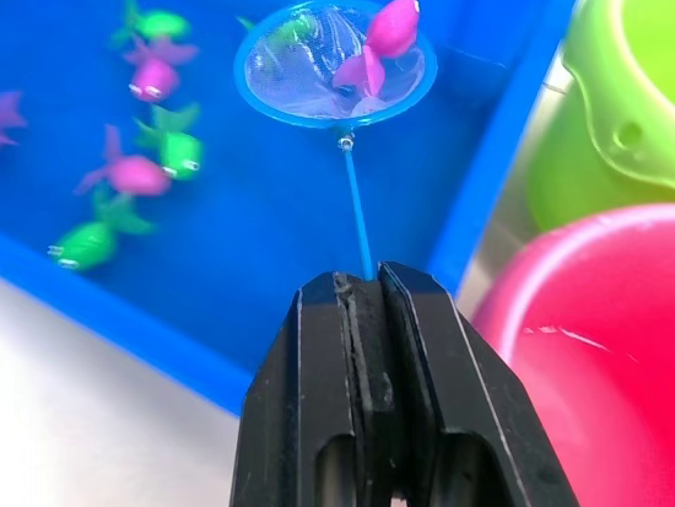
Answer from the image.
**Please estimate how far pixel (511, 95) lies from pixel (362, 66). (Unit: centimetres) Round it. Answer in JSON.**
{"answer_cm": 6}

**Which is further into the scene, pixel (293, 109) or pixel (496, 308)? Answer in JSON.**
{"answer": "pixel (293, 109)"}

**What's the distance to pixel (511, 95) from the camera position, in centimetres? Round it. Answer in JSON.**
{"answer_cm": 17}

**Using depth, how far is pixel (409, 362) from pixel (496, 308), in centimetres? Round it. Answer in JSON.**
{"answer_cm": 5}

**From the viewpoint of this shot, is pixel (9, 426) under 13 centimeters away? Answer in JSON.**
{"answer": false}

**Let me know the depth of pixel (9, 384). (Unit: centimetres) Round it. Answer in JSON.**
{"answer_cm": 19}

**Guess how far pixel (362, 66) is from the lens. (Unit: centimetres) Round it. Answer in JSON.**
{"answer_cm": 19}

